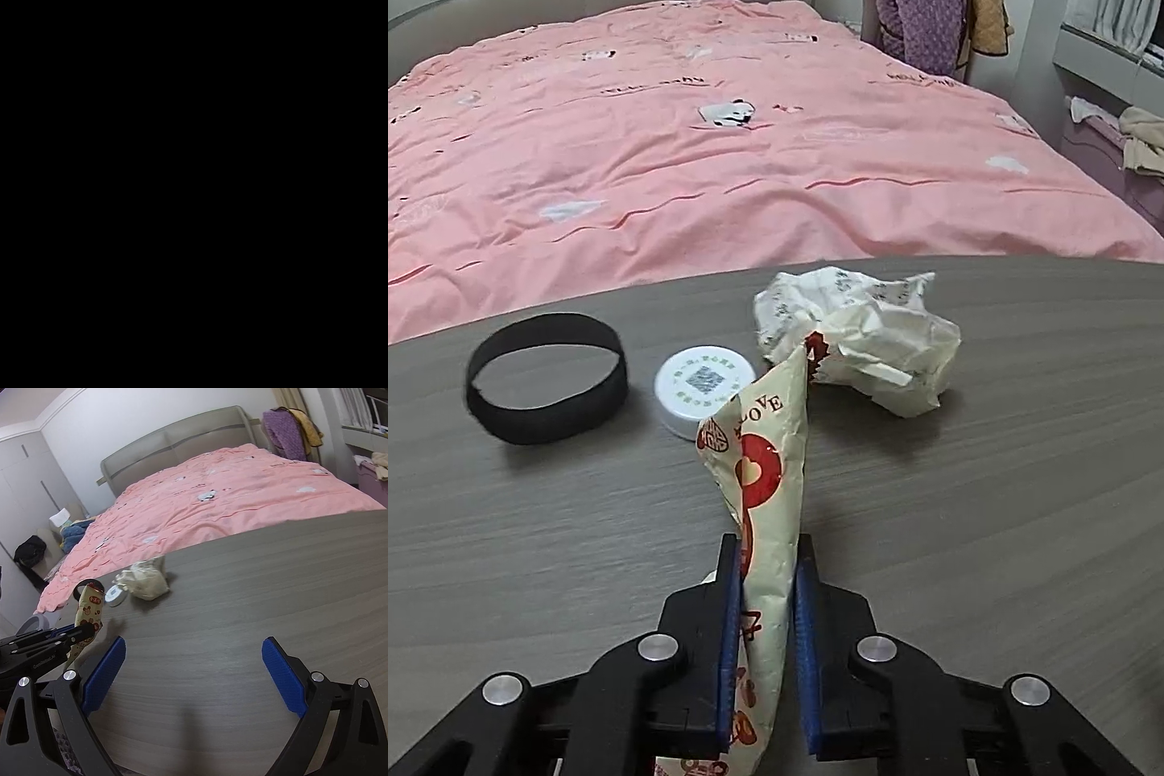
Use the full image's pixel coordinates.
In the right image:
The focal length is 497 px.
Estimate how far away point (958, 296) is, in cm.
24.1
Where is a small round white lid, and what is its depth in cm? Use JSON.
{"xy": [704, 390], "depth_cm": 18.2}
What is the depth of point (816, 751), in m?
0.066
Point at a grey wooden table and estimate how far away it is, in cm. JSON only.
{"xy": [1043, 454], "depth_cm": 18.6}
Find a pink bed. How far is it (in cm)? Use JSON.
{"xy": [640, 132], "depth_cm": 56.5}
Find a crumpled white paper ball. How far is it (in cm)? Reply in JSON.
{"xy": [865, 339], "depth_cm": 16.1}
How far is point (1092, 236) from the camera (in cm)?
47.5
